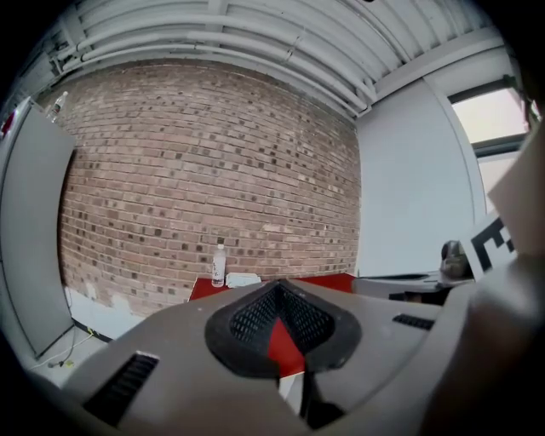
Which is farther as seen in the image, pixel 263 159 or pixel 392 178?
pixel 392 178

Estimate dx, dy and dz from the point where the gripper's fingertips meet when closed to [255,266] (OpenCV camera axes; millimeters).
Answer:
(-137, 265, 705)

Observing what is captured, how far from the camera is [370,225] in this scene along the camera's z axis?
113.5 cm

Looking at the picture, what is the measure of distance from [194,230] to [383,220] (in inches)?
60.15

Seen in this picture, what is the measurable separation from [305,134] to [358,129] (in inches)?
39.66

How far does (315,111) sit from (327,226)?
46.90 inches

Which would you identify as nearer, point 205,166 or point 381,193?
point 205,166

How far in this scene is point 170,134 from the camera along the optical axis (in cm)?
60.9

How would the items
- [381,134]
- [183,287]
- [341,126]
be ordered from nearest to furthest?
[183,287] → [381,134] → [341,126]

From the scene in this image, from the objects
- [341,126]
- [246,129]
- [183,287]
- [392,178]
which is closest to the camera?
[183,287]

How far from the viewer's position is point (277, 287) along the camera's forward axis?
99 millimetres

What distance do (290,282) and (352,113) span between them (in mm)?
2197

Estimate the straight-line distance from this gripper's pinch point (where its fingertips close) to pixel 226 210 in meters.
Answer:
0.72

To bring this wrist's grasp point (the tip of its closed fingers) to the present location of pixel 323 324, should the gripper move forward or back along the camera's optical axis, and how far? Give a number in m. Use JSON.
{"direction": "back", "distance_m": 0.053}

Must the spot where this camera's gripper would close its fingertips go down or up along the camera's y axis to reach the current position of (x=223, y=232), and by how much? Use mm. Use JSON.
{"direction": "down", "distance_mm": 36}

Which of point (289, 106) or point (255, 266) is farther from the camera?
point (289, 106)

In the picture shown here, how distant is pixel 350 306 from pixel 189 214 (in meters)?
0.82

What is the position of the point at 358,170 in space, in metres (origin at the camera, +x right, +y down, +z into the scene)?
(0.945, -0.544, 1.278)

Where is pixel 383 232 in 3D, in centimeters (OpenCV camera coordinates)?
(100.7, 13.0, 98.9)

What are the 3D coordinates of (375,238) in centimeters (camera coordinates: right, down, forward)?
(97.1, 19.3, 105.4)

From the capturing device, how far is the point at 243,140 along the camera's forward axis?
0.80m

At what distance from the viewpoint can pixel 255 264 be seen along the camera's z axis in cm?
81.5

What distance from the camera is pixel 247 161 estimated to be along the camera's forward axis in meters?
0.81

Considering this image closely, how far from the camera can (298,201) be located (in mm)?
949

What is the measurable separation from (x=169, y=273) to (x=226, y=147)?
0.87 m

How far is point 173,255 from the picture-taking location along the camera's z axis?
62.6 cm

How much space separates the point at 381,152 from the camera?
1.05 metres
